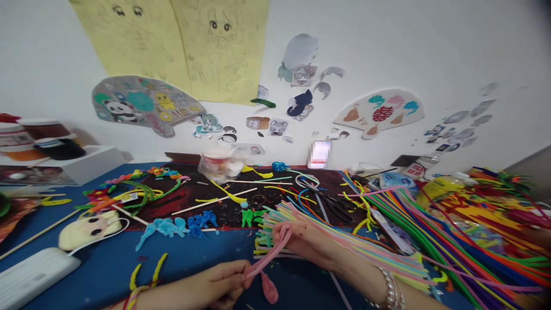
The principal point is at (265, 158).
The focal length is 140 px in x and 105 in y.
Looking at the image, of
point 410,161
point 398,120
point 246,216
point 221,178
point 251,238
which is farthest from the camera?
point 410,161

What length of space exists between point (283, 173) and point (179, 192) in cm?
35.1

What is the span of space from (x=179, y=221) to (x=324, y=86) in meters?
0.616

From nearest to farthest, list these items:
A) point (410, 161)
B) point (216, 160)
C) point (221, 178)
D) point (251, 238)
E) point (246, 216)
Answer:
point (251, 238), point (246, 216), point (216, 160), point (221, 178), point (410, 161)

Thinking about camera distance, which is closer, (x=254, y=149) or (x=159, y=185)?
(x=159, y=185)

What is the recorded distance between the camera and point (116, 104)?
40.6 centimetres

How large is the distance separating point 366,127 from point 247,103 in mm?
458

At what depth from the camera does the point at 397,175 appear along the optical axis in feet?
1.906

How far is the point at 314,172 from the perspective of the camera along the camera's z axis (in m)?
0.566

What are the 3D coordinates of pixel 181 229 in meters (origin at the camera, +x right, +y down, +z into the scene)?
(-0.182, 0.205, 0.295)

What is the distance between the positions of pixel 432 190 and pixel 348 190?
0.927ft

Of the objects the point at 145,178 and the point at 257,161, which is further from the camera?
the point at 257,161

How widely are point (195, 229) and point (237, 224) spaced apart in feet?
0.294

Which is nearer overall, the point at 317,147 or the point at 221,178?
the point at 221,178

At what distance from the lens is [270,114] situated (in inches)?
18.22

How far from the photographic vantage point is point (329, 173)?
1.882 ft

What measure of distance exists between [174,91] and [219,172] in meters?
0.333

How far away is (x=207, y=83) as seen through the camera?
0.387 metres

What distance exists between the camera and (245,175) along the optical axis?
502 millimetres

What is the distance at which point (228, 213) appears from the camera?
0.352 m

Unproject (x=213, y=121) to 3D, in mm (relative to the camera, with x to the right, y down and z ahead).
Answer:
(-178, -169, 469)

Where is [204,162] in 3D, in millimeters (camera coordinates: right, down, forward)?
(-180, 16, 402)

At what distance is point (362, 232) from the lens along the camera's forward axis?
1.133 ft
